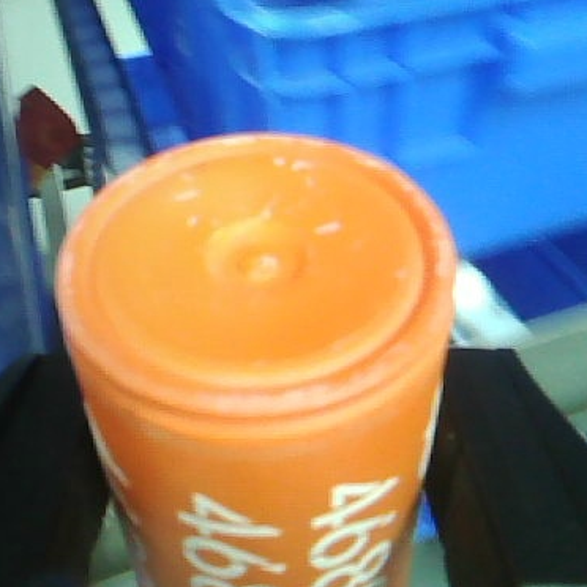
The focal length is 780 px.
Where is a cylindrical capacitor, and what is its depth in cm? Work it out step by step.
Location: (259, 294)
Edge pixels: (73, 363), (445, 363)
Size in the image = 445 - 73 = 372 px
True size ≈ 4.1 cm
Depth = focal length * true size / size in the image = 780 * 4.1 / 372 = 8.6 cm
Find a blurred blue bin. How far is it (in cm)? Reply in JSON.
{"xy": [478, 11], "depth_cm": 32.7}
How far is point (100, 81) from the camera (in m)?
0.558
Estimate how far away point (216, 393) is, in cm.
7.6
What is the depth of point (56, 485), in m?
0.087
